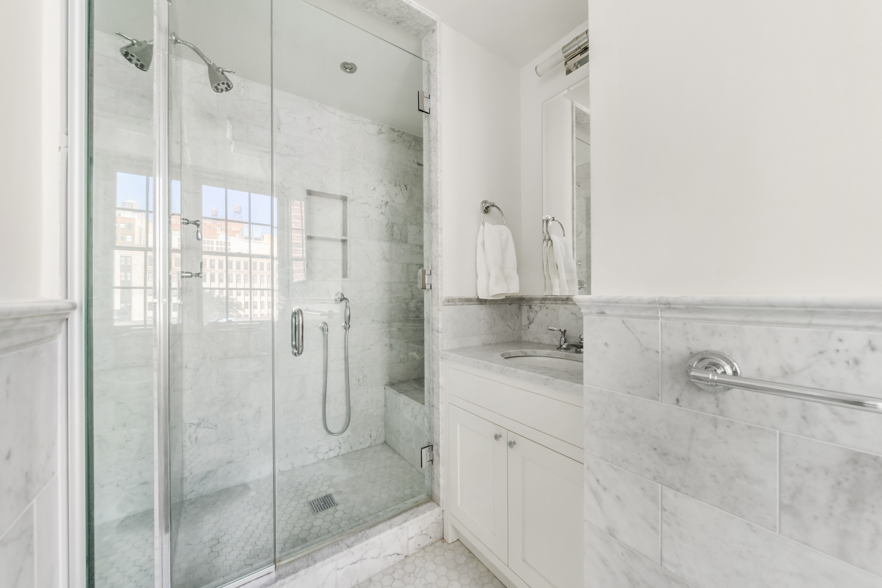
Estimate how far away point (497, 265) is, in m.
1.518
